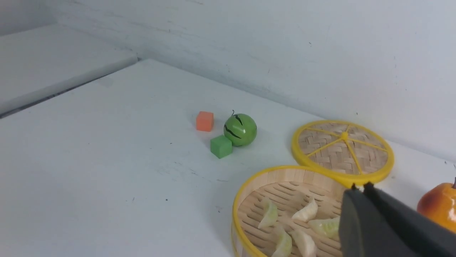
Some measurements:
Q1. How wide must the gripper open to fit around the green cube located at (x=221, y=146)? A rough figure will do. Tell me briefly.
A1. About 53 mm.

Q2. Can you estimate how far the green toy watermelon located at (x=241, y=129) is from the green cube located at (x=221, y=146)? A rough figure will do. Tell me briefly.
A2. About 58 mm apart.

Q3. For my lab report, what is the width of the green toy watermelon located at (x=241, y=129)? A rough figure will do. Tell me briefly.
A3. Around 72 mm across.

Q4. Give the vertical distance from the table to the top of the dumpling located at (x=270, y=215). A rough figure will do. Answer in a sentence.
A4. Its top is 44 mm up.

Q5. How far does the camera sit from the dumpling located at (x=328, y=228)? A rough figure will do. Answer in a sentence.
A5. The camera is 518 mm from the dumpling located at (x=328, y=228).

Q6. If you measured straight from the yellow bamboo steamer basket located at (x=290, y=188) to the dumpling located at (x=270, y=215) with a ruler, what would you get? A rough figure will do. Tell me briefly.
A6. Estimated: 86 mm.

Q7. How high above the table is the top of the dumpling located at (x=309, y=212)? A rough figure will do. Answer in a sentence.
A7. It reaches 56 mm.

